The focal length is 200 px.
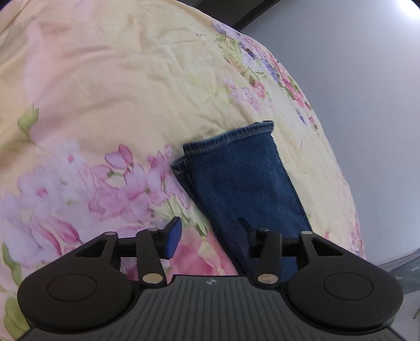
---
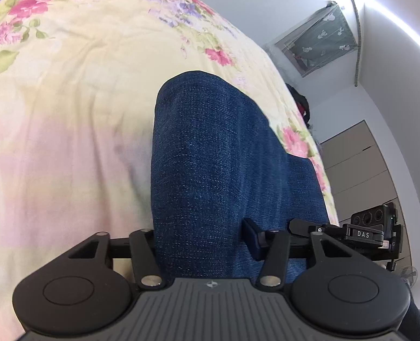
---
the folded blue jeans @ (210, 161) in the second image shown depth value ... 12 cm.
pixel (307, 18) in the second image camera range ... 165 cm.
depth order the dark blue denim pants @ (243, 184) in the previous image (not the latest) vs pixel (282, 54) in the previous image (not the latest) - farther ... Pixel (282, 54) in the previous image (not the latest).
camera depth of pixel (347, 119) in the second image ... 272 cm.
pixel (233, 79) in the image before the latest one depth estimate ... 32 cm.
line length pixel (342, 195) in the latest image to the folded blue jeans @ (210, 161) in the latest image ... 318 cm.
